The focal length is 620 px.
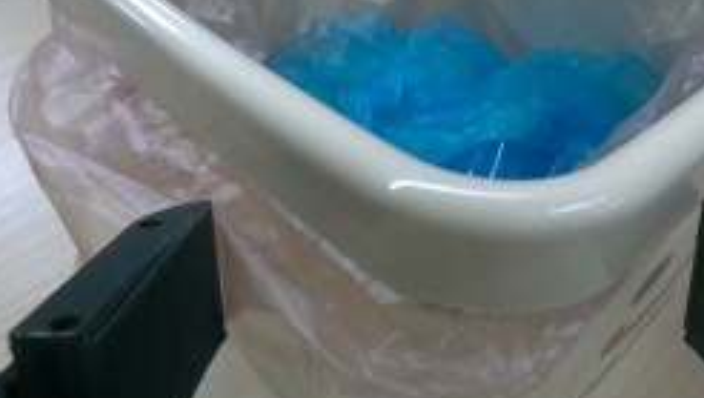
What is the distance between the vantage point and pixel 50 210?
0.305m

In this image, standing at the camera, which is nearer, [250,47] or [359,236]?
[359,236]

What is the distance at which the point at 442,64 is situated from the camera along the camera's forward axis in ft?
0.671

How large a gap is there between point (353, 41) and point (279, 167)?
114mm

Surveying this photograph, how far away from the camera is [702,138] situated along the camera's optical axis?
0.249 feet

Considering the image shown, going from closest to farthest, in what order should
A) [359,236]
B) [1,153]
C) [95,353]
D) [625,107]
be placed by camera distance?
[95,353] → [359,236] → [625,107] → [1,153]

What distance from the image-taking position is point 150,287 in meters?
0.079

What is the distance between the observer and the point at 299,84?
199mm

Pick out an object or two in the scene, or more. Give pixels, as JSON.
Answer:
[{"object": "clear plastic liner", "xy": [155, 176]}]

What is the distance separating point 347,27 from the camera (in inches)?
8.18

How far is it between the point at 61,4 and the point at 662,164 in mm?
121

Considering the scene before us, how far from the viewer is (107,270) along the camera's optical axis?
0.080m

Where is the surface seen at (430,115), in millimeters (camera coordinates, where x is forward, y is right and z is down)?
(191, 25, -26)

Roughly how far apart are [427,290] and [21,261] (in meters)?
0.249

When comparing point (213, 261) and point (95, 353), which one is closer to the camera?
point (95, 353)

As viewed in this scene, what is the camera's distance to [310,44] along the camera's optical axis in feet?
0.679

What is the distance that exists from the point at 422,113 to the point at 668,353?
0.452ft

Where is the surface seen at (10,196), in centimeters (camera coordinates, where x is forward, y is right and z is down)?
(31.1, -16.3, -0.1)
